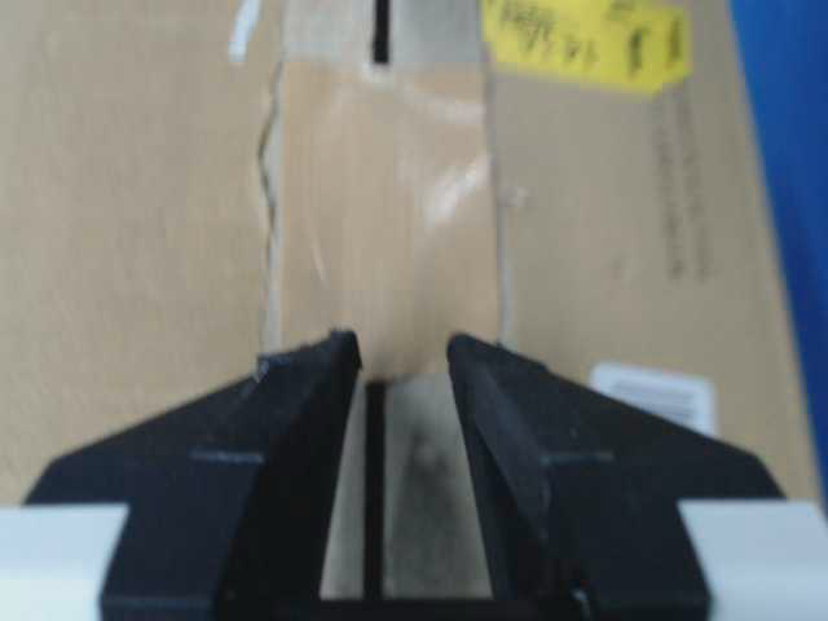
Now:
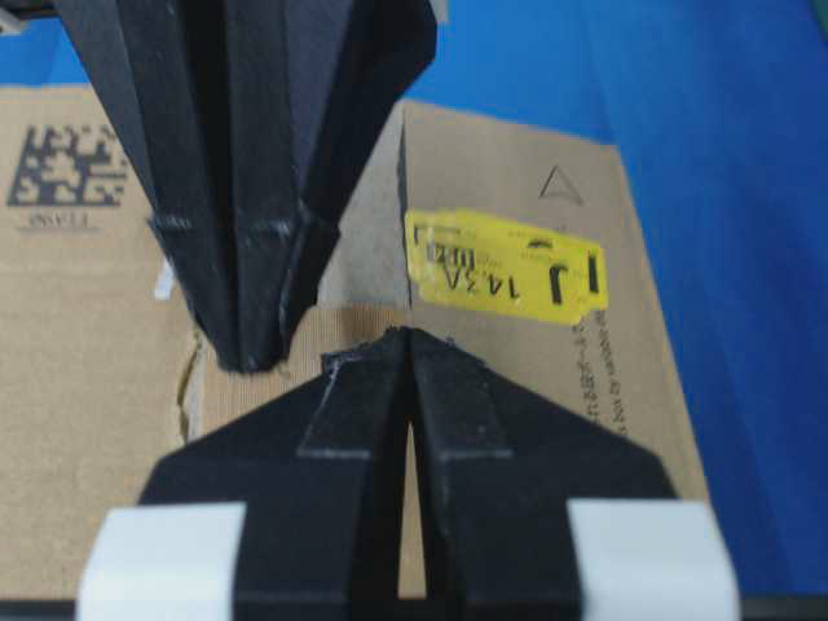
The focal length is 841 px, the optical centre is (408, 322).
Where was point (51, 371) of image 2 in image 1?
[129, 131]
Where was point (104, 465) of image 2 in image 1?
[188, 218]
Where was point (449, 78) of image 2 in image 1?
out of view
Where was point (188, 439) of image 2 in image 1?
[267, 195]
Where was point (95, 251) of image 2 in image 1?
[162, 12]
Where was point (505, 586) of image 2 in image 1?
on the gripper
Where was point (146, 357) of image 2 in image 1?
[222, 117]
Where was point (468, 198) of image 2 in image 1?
out of view
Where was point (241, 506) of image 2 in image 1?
on the gripper
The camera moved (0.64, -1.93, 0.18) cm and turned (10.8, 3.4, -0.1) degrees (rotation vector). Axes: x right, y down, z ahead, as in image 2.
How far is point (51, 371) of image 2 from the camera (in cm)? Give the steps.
Match in image 1: (129, 131)
Lens distortion: small
Corrected for the turn = (129, 131) rotated by (-10.8, -3.4, 0.1) degrees = (80, 290)
Disparity in y = 290 - 371 = -81 px
Pixels from centre = 290 - 322 = -32 px
Depth = (focal length * move down - pixels from centre * move ahead) / disparity = (841 * (-1.93) - (-32) * 0.18) / (-81) = (-1623.13 - (-5.76)) / (-81) = -1617.37 / (-81) = 20.0 cm
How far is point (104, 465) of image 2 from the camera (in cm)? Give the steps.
Match in image 1: (188, 218)
Lens distortion: small
Corrected for the turn = (188, 218) rotated by (-10.8, -3.4, 0.1) degrees = (135, 376)
Disparity in y = 376 - 465 = -89 px
Pixels from centre = 376 - 322 = 54 px
Depth = (focal length * move down - pixels from centre * move ahead) / disparity = (841 * (-1.93) - 54 * 0.18) / (-89) = (-1623.13 - 9.72) / (-89) = -1632.85 / (-89) = 18.3 cm
